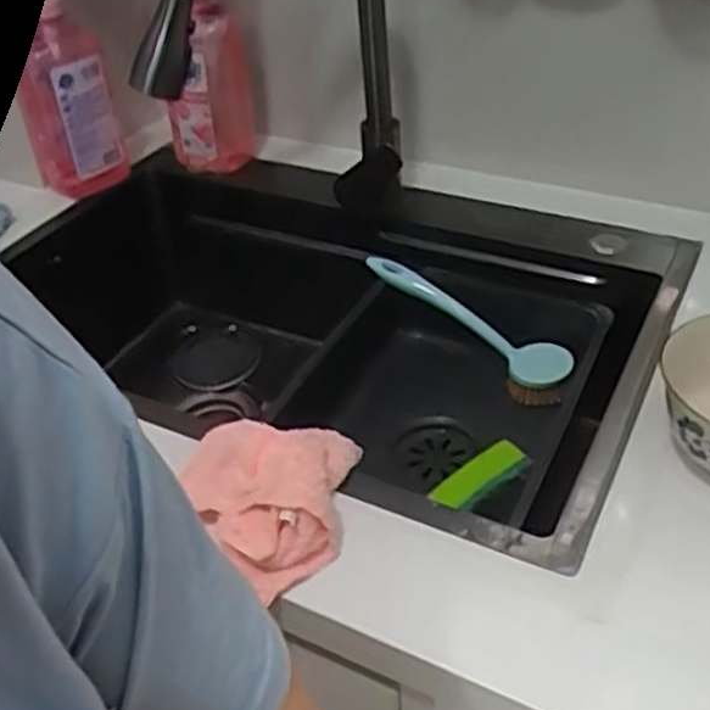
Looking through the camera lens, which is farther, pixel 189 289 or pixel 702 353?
pixel 189 289

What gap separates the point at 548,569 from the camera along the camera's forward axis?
0.552 metres

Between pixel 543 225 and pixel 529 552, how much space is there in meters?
0.427

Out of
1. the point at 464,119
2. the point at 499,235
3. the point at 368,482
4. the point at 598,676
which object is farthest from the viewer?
the point at 464,119

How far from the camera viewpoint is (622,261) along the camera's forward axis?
788mm

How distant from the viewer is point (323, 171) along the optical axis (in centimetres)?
95.8

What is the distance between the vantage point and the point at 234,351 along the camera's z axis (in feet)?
3.427

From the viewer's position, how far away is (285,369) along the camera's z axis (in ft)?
3.455

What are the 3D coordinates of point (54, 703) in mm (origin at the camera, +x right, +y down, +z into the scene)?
(-90, 104, 255)

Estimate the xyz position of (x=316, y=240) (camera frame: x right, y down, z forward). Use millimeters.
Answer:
(-44, -129, 945)

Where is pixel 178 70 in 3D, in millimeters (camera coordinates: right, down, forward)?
(-156, -251, 737)

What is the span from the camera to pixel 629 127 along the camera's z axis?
84.5 centimetres

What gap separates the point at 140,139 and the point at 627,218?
2.046 ft

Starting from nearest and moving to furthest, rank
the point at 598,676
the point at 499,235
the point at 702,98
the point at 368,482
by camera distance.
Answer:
the point at 598,676, the point at 368,482, the point at 702,98, the point at 499,235

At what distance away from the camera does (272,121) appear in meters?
1.007

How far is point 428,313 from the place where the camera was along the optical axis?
0.907 metres

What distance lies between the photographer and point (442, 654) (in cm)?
50.7

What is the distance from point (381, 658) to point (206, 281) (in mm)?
633

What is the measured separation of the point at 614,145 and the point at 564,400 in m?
0.272

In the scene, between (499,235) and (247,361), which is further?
(247,361)

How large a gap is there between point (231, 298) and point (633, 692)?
0.699m

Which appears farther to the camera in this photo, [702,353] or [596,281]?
[596,281]
